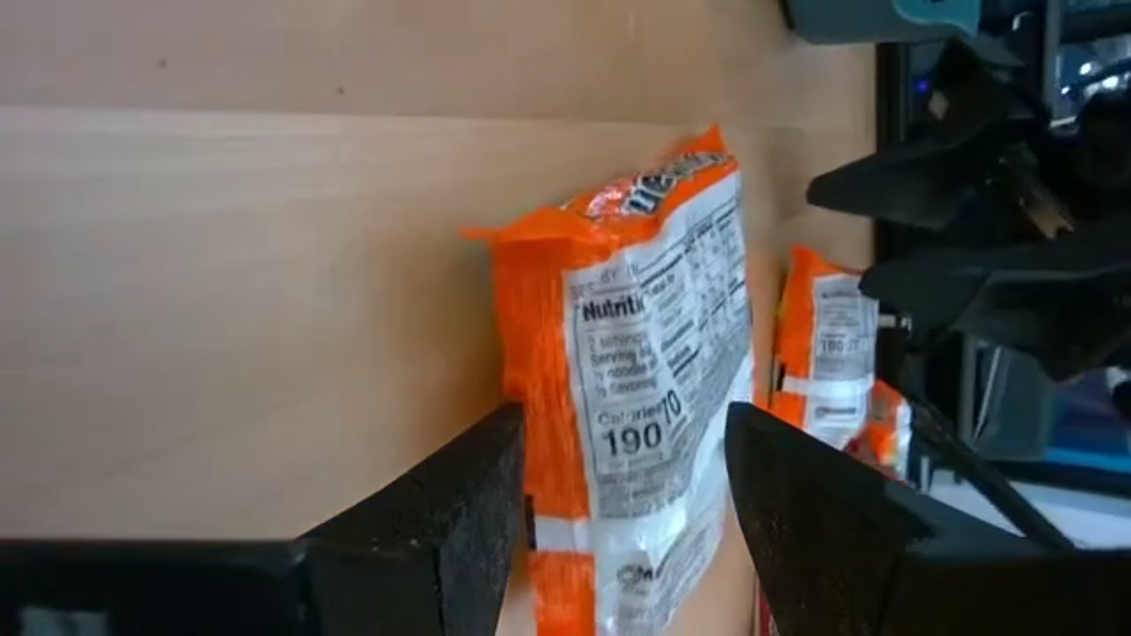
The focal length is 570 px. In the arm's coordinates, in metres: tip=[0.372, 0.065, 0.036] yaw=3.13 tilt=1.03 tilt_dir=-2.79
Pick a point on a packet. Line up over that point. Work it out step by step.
Packet: pixel (622, 302)
Where the gripper would land: (578, 418)
Gap right in the picture ≈ 0.007 m
Gap up in the picture ≈ 0.023 m
Picture right, in the arm's axes = (cos(yaw), sin(yaw)) = (cos(3.13), sin(3.13)) = (-1.000, 0.012)
Picture up, in the arm's axes = (-sin(yaw), cos(yaw)) = (-0.012, -1.000)
Move = gap right × picture right + gap up × picture up = 0.007 × (-1.000, 0.012) + 0.023 × (-0.012, -1.000) = (-0.007, -0.023) m
Target = tip + move = (0.372, 0.065) + (-0.007, -0.023) = (0.365, 0.042) m
Length of the move = √((-0.007)² + (-0.023)²) = 0.024 m
Lined up before the move (within 0.02 m)? 0.024 ≥ 0.02, so no
